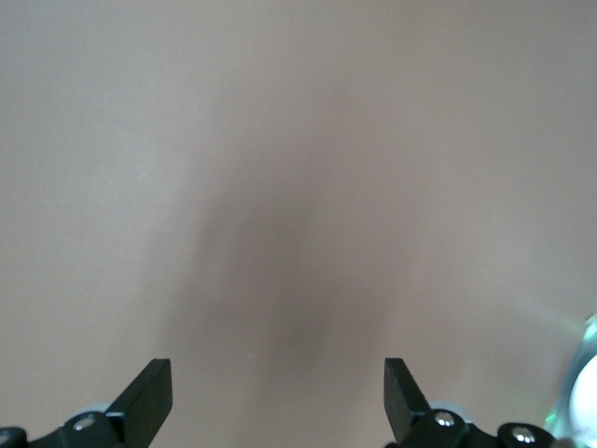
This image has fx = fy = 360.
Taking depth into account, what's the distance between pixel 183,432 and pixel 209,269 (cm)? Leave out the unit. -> 16.5
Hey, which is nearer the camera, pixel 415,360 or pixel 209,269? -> pixel 209,269
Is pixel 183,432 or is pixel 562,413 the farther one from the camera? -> pixel 562,413
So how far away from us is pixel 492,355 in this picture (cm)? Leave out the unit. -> 46.3
